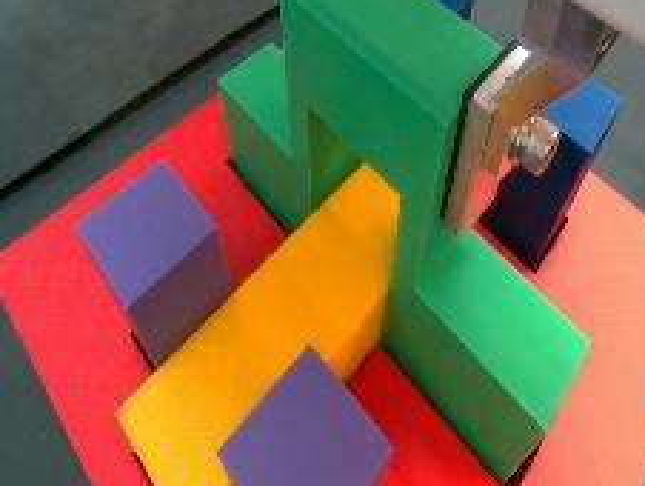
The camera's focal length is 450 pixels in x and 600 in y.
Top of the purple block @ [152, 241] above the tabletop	10.8cm
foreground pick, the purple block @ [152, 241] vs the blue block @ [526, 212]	the purple block
